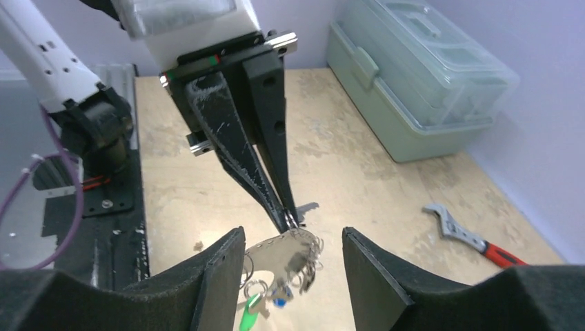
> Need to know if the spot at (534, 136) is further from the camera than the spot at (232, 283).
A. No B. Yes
B.
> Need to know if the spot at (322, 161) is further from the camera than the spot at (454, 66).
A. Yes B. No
A.
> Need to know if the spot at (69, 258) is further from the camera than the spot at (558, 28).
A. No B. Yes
A.
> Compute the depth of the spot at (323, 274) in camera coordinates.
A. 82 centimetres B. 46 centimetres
B.
